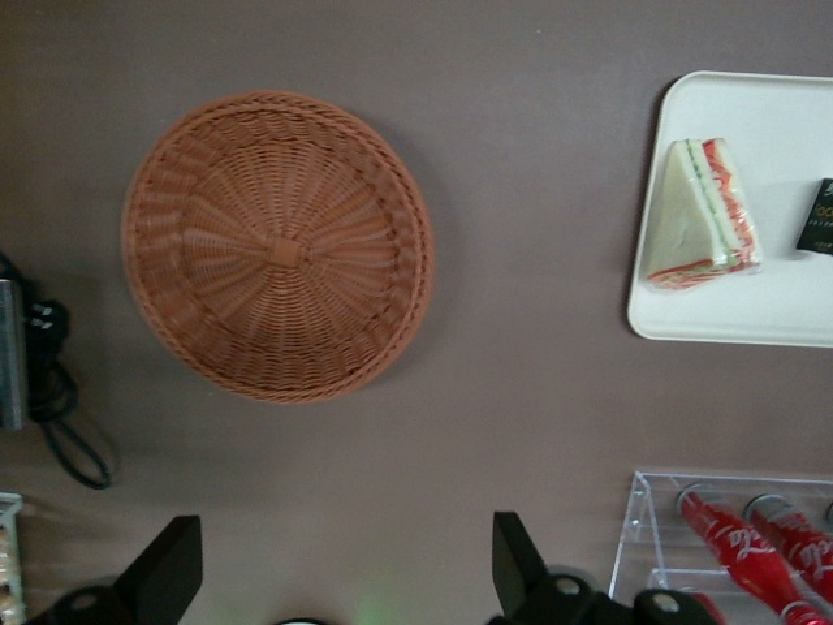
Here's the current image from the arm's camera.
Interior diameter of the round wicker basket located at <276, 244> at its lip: 27.5 cm
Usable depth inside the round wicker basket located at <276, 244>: 4.2 cm
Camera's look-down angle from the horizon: 75 degrees
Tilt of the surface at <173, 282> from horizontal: 49 degrees
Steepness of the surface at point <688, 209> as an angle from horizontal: 82 degrees
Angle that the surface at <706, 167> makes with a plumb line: 47 degrees
